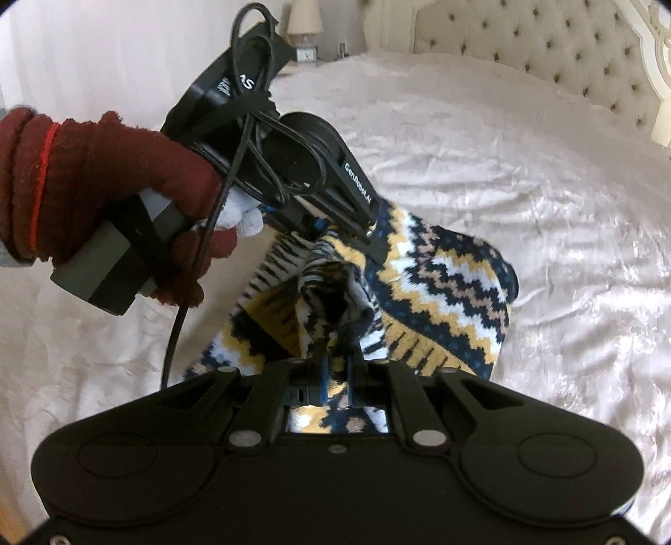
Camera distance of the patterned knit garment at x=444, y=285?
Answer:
10.4 inches.
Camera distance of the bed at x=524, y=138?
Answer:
25.1 inches.
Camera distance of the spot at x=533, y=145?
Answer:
24.3 inches.
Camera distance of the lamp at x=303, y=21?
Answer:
49.9 inches.
